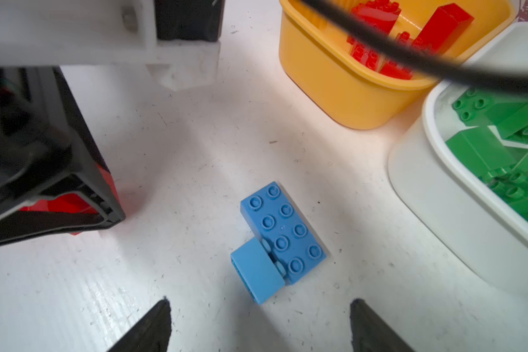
Question: With y measured downward from the top of the image, whose center has the lower y number, the green brick at pixel column 475, row 146 or the blue brick at pixel column 274, row 220?
Answer: the green brick

Question: Which has less clearance from the photo's bottom edge, the blue brick at pixel column 274, row 220 or the green brick at pixel column 475, row 146?
Answer: the blue brick

Question: If the blue brick at pixel column 274, row 220 were nudged slightly to the right from the camera's view, would the blue brick at pixel column 274, row 220 and the green brick at pixel column 475, row 146 end up further apart or closer together?
Answer: closer together

Question: If someone meant to list the green brick at pixel column 475, row 146 and the blue brick at pixel column 274, row 220 from left to right but mistakenly went right to left, which would they name first, the blue brick at pixel column 274, row 220 or the green brick at pixel column 475, row 146?
Answer: the green brick

